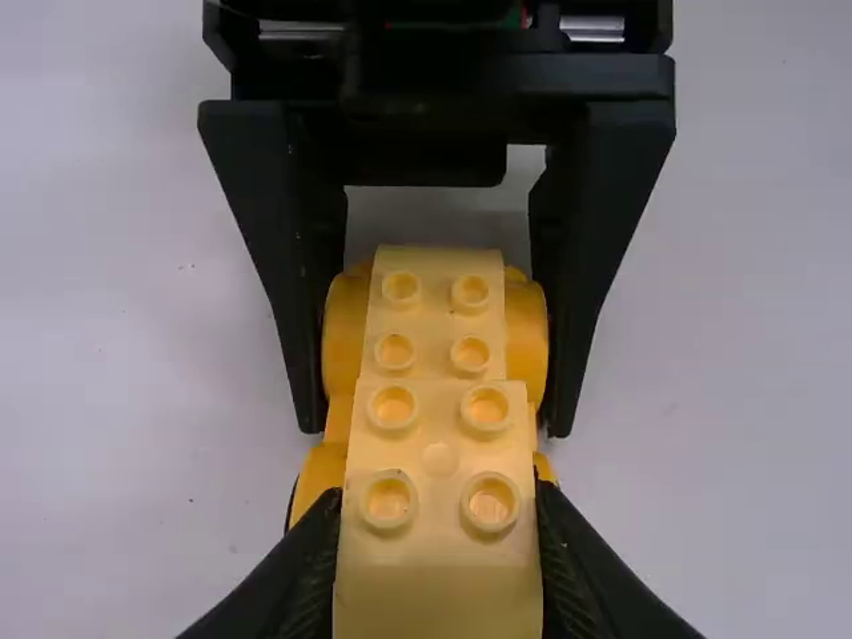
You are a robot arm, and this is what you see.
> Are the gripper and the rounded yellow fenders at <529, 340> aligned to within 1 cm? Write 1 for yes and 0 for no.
0
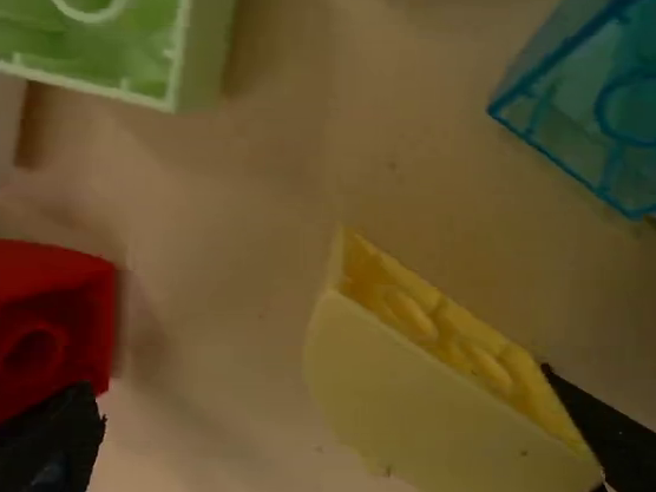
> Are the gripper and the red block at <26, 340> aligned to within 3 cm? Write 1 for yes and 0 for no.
0
